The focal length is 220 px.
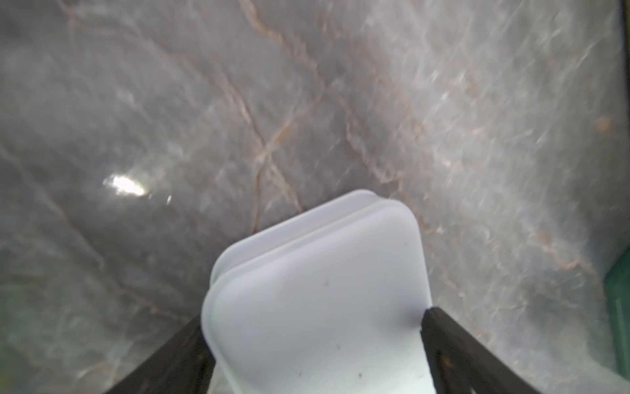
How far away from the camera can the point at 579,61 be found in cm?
15.4

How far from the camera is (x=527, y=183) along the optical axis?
0.517 ft

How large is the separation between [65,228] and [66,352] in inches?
1.79

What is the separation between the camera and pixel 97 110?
0.074 metres

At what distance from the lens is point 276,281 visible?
0.249 feet

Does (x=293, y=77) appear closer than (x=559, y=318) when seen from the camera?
Yes

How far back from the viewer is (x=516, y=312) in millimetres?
181

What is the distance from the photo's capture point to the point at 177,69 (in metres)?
0.080

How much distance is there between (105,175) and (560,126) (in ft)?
0.875

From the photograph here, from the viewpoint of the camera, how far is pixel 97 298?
0.083 meters

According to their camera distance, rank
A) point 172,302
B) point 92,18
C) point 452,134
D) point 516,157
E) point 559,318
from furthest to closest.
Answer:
1. point 559,318
2. point 516,157
3. point 452,134
4. point 172,302
5. point 92,18

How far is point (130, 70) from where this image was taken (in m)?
0.075

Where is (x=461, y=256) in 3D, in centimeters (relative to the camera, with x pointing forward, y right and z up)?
(14.7, 9.6, -3.9)

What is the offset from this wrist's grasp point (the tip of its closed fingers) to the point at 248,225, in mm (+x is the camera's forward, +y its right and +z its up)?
(2, -31, 38)

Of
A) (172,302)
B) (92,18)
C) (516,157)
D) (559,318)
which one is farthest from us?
(559,318)

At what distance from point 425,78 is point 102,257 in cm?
16.0

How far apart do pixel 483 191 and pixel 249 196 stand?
14.5 cm

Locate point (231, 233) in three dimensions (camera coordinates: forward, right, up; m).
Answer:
(0.096, -0.037, -0.016)

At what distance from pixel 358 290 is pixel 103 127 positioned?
10.5cm

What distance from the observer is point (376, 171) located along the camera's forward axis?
0.375ft

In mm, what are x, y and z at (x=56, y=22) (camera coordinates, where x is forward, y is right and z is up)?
(68, -80, 49)

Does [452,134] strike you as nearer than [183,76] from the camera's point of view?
No

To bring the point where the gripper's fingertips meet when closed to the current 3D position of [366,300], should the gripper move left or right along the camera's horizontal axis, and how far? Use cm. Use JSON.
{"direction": "right", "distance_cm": 1.9}

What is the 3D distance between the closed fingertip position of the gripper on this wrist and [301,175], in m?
0.059

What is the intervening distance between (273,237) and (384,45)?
0.097m

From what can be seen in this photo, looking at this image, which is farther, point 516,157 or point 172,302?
point 516,157

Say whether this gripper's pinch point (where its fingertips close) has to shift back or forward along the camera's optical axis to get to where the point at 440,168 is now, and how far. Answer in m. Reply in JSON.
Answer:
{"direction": "forward", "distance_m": 0.033}
